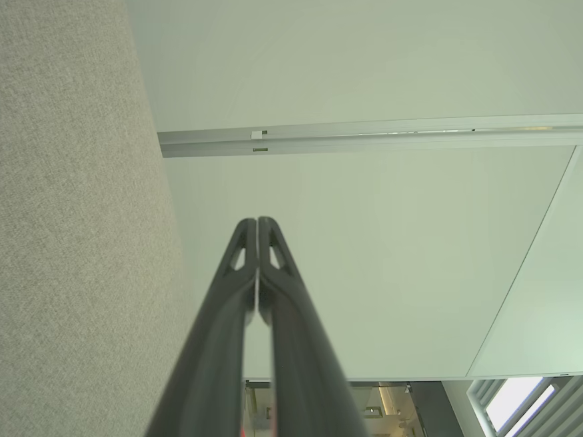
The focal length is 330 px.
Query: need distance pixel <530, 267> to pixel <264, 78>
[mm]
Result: Best guess: 928 mm.
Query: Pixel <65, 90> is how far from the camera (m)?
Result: I'd estimate 0.200 m.
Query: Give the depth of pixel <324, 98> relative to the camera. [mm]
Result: Estimated at 693 mm.
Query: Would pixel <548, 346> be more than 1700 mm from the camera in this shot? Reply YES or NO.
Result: NO.
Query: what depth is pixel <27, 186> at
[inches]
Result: It's roughly 6.6 in from the lens.
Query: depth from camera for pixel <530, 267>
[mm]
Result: About 1011 mm from the camera.
